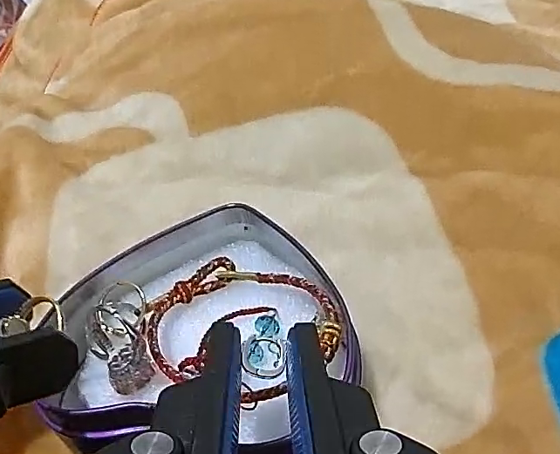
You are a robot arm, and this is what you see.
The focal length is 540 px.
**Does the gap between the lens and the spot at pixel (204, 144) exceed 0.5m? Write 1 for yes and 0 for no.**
0

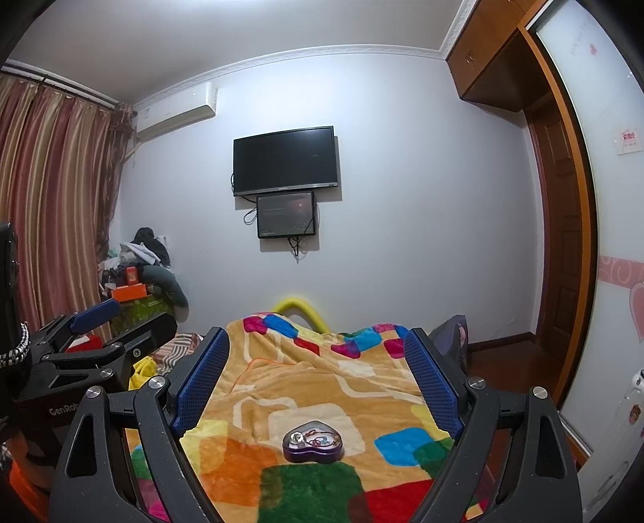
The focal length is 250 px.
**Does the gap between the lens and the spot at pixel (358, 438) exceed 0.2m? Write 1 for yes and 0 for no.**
1

